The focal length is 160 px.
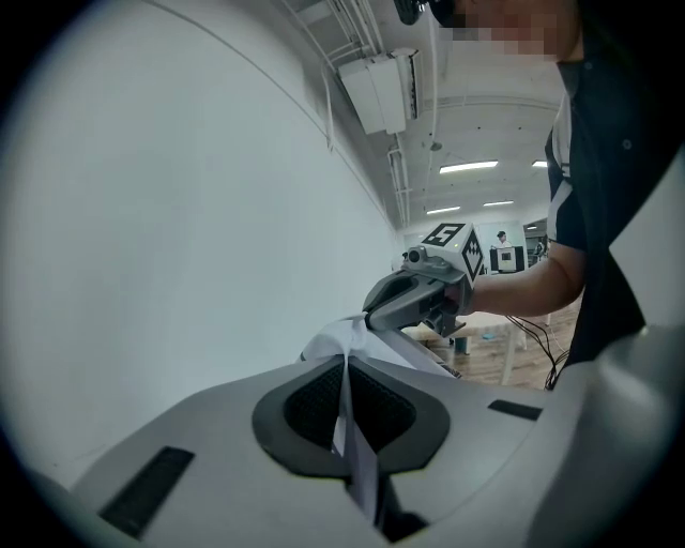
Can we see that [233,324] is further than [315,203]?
No

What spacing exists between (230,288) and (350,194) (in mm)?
1268

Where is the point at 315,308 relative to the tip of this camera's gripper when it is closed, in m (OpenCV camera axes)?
(-0.119, 0.083, 0.534)

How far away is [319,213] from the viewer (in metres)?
0.78

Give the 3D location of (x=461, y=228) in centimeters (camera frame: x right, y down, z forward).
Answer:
(15.6, -6.1, 17.9)

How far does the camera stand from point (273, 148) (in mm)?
501

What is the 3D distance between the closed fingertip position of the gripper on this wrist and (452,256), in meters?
0.16

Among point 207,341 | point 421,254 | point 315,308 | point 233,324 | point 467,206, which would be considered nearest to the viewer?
point 421,254

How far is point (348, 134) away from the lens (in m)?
1.64

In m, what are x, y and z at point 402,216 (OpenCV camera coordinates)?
(1.966, -1.911, 4.911)

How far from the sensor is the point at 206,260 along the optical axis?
0.952 feet

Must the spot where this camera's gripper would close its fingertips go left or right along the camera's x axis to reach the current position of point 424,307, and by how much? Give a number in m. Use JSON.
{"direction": "right", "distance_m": 0.084}

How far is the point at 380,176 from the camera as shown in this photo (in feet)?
10.82

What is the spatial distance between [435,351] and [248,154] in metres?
2.50

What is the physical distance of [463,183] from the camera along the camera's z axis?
4.43 m

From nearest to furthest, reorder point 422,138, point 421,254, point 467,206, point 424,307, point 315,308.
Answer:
point 424,307, point 421,254, point 315,308, point 422,138, point 467,206

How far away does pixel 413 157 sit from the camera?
10.260 ft

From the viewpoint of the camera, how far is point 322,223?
80.2 centimetres

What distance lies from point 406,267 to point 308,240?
51.2cm

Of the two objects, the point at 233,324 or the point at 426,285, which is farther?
the point at 233,324

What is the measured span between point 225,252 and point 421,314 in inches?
16.38

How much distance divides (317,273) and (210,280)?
0.44 m

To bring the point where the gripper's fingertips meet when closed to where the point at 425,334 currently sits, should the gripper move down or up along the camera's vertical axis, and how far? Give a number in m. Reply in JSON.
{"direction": "down", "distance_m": 0.320}

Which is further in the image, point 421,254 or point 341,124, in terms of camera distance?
point 341,124

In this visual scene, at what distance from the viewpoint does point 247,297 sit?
0.38 metres

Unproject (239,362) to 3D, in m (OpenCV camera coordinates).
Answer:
(-0.246, 0.208, 0.320)

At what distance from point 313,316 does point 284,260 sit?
0.25 m
